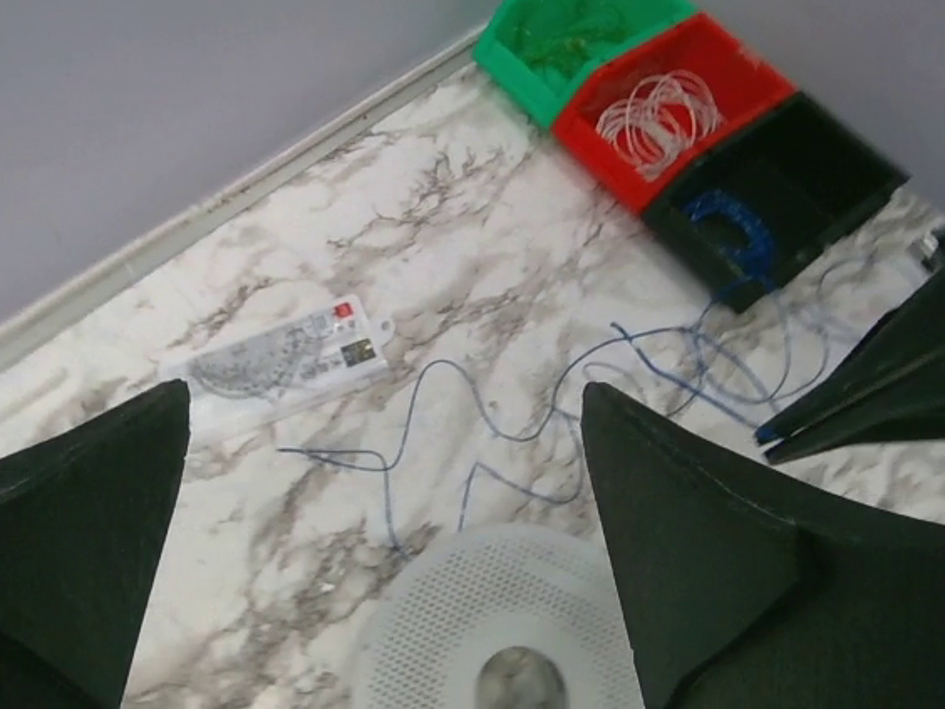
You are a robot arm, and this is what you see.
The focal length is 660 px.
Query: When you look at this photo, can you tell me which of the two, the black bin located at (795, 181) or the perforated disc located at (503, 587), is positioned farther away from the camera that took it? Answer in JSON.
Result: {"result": "black bin"}
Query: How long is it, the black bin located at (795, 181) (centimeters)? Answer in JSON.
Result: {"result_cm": 18.3}
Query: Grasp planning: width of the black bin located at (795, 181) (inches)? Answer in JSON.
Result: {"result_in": 4.8}
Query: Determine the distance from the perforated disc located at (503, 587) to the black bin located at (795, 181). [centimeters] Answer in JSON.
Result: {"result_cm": 47.9}
